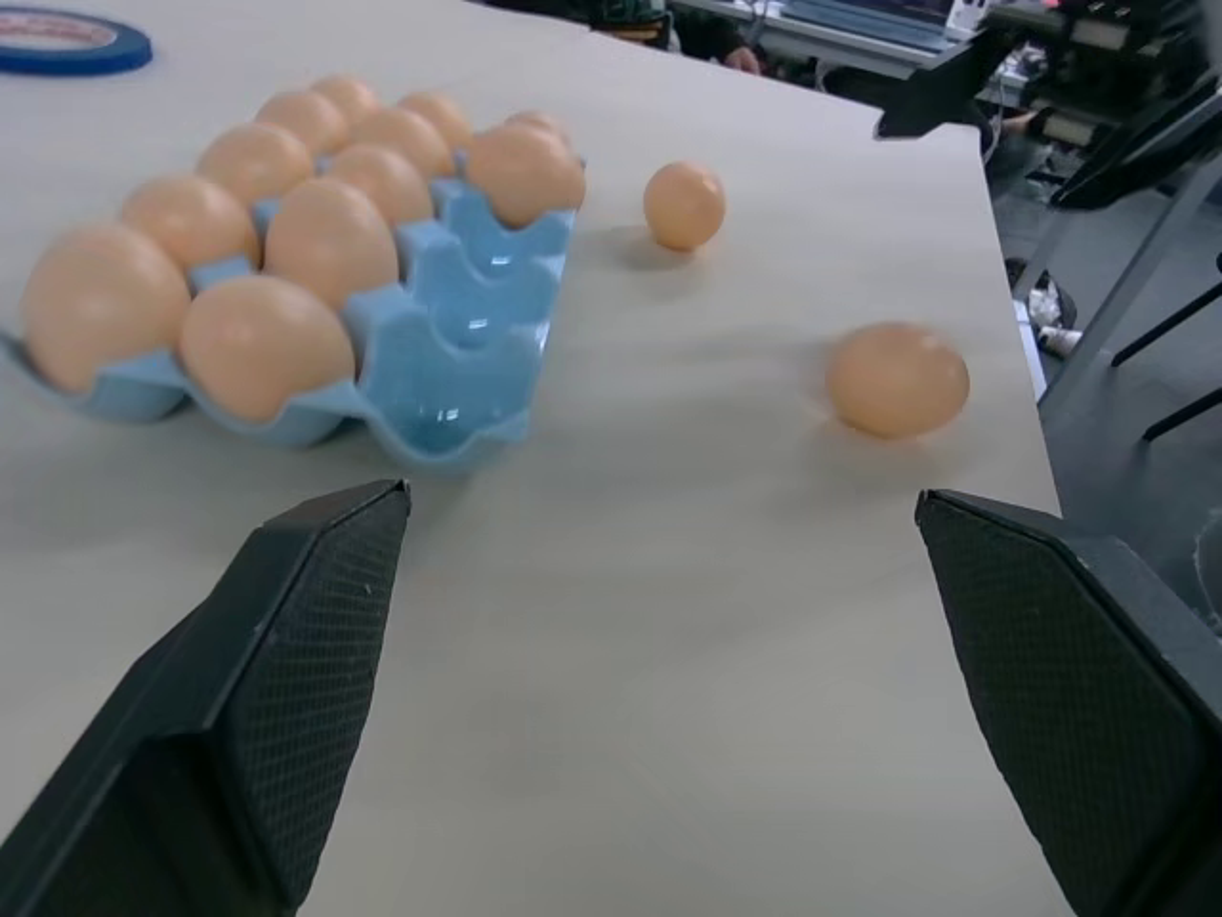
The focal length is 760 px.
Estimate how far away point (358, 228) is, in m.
0.205
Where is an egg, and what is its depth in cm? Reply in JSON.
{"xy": [104, 300], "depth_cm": 17.1}
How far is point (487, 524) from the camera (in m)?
0.197
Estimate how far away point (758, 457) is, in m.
0.240
